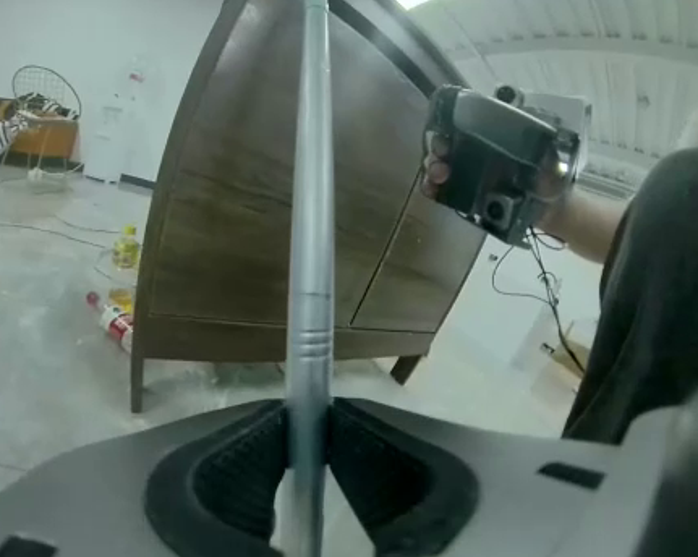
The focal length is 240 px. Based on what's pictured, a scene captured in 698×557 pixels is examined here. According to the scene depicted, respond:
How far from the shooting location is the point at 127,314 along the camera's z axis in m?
0.42

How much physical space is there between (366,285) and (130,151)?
10.432 feet

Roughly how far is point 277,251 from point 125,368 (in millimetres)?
416

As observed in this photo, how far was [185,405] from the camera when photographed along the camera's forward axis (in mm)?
378

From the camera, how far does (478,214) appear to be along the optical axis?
0.21 m

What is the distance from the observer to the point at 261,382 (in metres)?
0.55

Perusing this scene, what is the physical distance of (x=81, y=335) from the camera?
34.2 cm

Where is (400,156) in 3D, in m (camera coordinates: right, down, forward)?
(0.095, -0.212, 0.402)

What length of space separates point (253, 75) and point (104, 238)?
1.11m

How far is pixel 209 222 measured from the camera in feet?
0.88

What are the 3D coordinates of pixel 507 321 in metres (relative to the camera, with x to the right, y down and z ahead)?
(1.222, 0.324, 1.748)

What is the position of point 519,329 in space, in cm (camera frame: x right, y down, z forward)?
(129.5, 38.0, 169.8)

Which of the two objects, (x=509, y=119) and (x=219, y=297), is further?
(x=219, y=297)

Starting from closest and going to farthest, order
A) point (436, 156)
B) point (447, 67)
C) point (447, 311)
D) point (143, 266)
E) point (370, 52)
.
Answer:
point (436, 156) → point (143, 266) → point (370, 52) → point (447, 67) → point (447, 311)

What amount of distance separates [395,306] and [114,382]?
0.62m

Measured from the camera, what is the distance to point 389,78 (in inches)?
12.80

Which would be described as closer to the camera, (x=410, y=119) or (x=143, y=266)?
(x=143, y=266)

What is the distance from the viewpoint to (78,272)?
48.8 centimetres

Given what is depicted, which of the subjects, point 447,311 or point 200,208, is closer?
point 200,208

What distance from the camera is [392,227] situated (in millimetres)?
461

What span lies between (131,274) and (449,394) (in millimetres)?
1140

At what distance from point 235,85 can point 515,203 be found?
30.9 centimetres

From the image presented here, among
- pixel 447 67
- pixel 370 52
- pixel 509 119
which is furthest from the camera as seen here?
pixel 447 67
